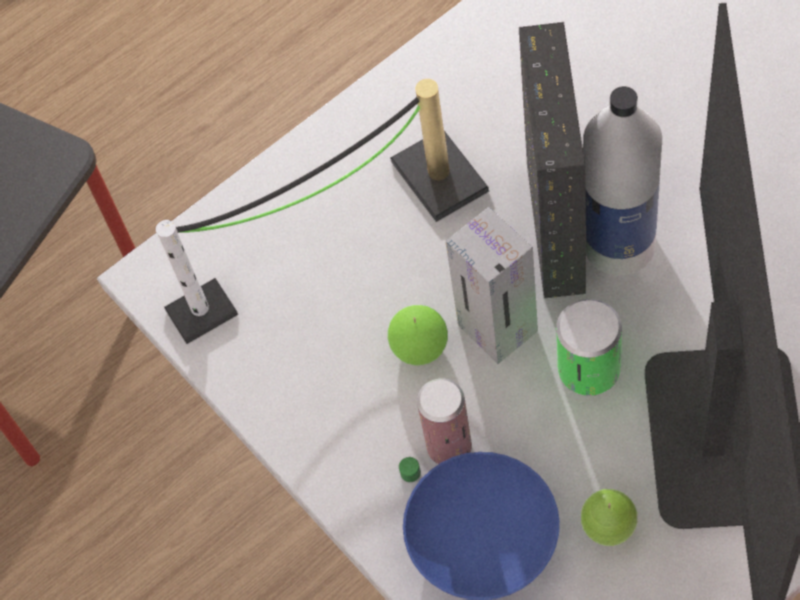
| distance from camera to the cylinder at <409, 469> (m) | 1.92 |
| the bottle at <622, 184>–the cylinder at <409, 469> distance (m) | 0.41 |
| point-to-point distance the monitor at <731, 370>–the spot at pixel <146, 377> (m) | 1.55 |
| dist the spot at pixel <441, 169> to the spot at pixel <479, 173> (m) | 0.06 |
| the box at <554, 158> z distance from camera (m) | 1.79 |
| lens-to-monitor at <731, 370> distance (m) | 1.71 |
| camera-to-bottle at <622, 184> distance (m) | 1.86 |
